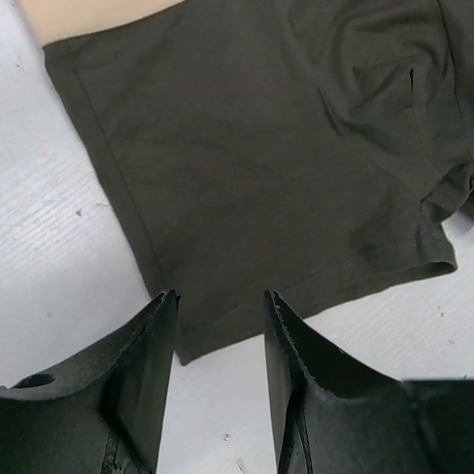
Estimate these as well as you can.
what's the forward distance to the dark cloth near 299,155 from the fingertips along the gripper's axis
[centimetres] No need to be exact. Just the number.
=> 10
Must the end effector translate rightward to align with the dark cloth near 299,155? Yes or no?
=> Yes.
